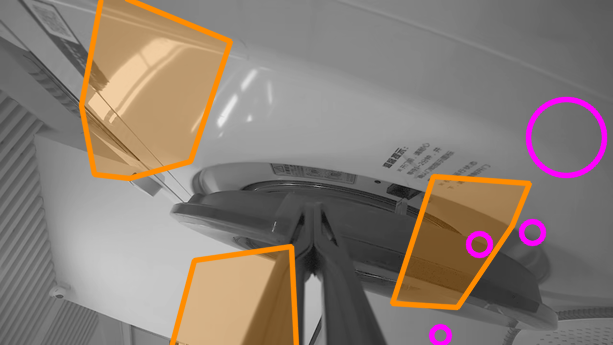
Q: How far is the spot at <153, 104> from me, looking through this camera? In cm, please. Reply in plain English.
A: The z-distance from the camera to the spot at <153, 104> is 12.7cm.
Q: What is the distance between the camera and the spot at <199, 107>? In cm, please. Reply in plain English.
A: The range from the camera to the spot at <199, 107> is 11.6cm.
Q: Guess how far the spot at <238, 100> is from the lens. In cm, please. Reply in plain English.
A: Relative to the camera, the spot at <238, 100> sits at a depth of 10.2cm.
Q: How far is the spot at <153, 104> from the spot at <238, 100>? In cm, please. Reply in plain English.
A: A straight line from the spot at <153, 104> to the spot at <238, 100> would be 6.1cm long.
